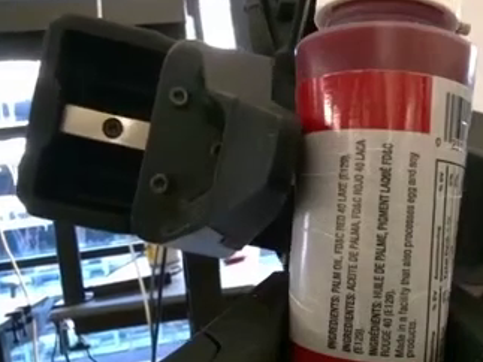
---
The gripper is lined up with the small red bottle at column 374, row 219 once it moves 0.1 centimetres right and 2.7 centimetres up.
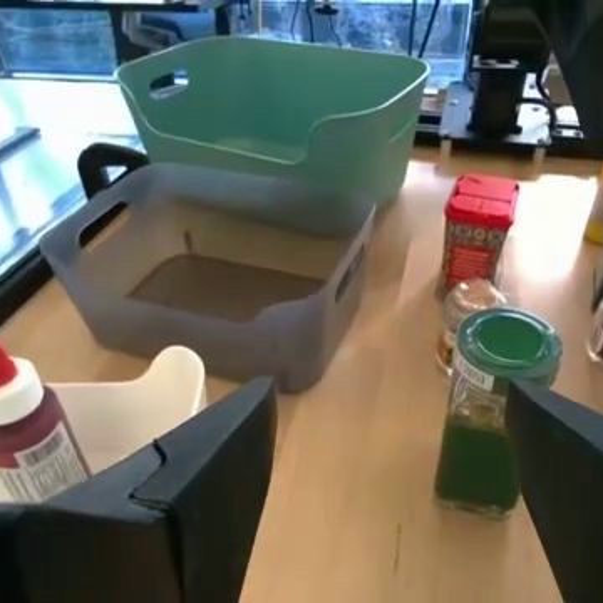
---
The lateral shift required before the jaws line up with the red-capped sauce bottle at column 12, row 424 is 14.8 centimetres left.
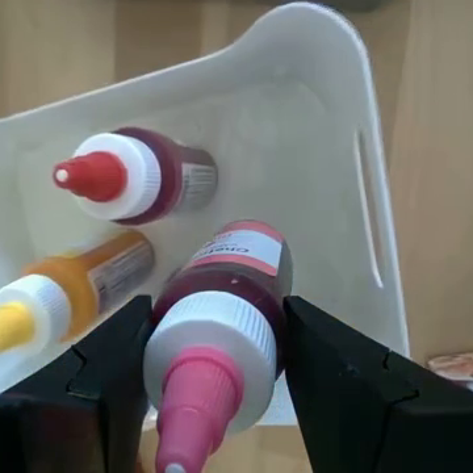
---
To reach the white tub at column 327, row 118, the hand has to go right.
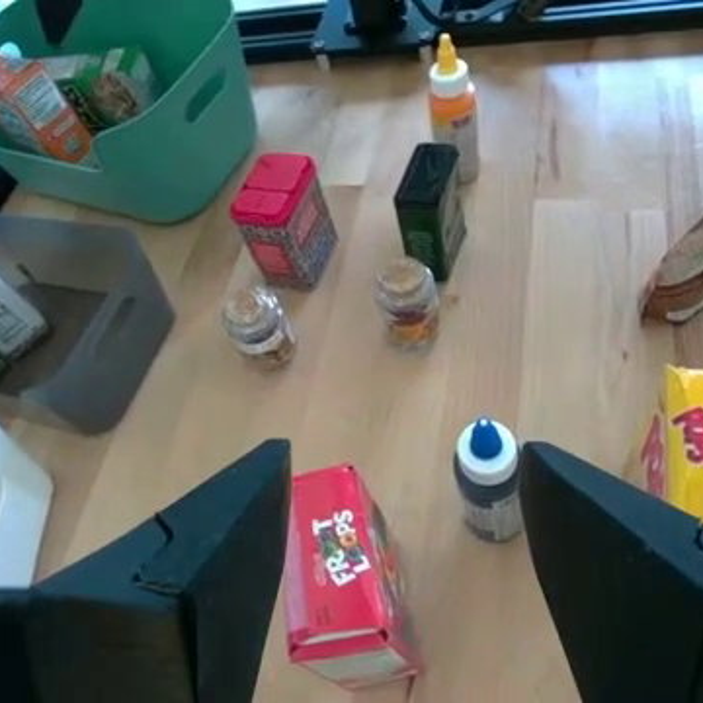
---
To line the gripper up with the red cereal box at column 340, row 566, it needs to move 1.2 centimetres left.
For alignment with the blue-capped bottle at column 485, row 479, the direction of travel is right.
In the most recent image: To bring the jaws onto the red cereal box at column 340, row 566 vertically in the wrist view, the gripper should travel 10.6 centimetres down.
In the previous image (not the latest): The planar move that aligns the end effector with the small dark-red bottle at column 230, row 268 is 0.3 centimetres right and 1.5 centimetres up.
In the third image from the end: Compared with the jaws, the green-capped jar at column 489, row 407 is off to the right.
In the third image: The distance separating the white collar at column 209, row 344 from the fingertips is 2.8 centimetres.
